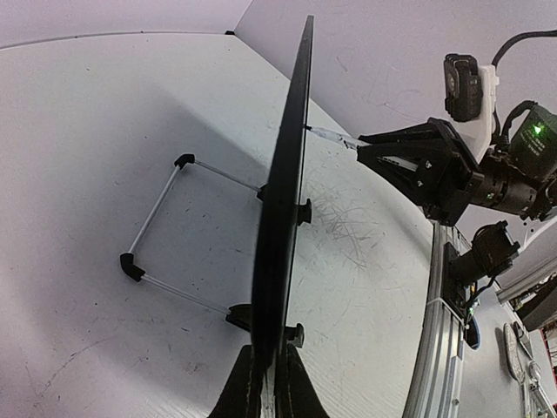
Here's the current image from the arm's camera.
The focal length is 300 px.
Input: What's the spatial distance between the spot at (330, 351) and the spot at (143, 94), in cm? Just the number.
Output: 38.9
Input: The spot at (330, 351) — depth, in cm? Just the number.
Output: 27.6
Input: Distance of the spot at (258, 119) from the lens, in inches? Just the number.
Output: 18.7
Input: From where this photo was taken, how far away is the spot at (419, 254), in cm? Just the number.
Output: 50.9
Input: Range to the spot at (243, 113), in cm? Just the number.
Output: 45.9
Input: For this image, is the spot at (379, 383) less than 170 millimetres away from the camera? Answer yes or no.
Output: No
